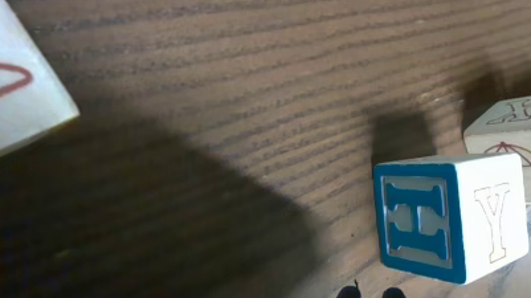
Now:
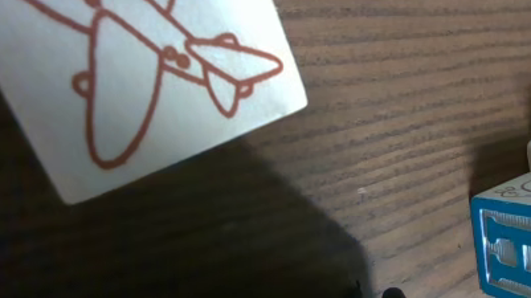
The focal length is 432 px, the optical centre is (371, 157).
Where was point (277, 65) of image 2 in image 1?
[23, 76]
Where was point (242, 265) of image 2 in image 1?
[90, 292]
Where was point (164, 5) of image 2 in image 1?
out of view
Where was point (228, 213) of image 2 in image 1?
[62, 240]
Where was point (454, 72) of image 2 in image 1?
[322, 60]
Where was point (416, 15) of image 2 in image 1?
[267, 6]
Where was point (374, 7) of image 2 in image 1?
[214, 3]
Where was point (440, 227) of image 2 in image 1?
[327, 219]
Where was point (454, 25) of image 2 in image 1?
[315, 12]
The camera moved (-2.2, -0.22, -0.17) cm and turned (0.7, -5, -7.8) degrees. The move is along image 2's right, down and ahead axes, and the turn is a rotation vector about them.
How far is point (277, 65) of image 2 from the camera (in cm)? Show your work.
Same point in image 1: (23, 76)
Lens distortion: too large to triangulate
Depth ~ 5.3 cm
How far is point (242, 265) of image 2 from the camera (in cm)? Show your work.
Same point in image 1: (90, 292)
Lens distortion: small
Corrected for the turn = (90, 292) rotated by (-0.7, 5, 7.8) degrees = (125, 256)
Shift in x = 125 - 242 = -117 px
Pixels from centre = 125 - 371 = -246 px
Depth = (focal length * move right - pixels from centre * move ahead) / shift = (432 * (-2.2) - (-246) * (-0.17)) / (-117) = (-950.4 - 41.82) / (-117) = -992.22 / (-117) = 8.5 cm
